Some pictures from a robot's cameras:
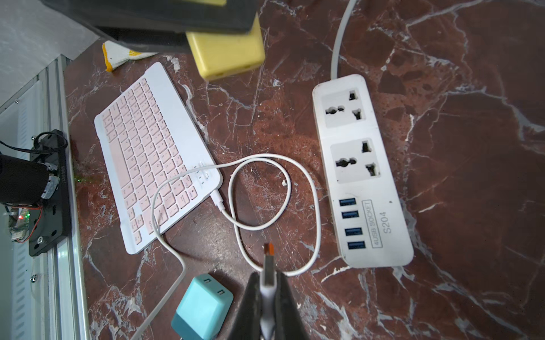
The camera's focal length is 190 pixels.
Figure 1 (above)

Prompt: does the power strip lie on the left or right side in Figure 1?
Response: right

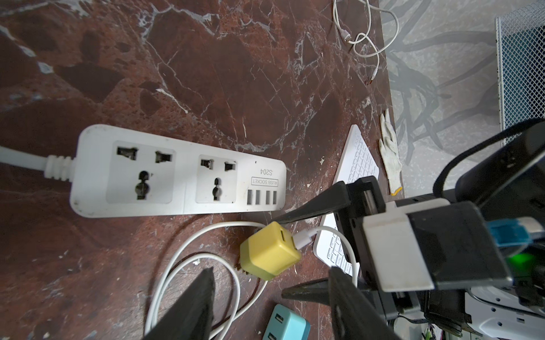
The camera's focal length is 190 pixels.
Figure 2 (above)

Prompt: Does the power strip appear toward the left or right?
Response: left

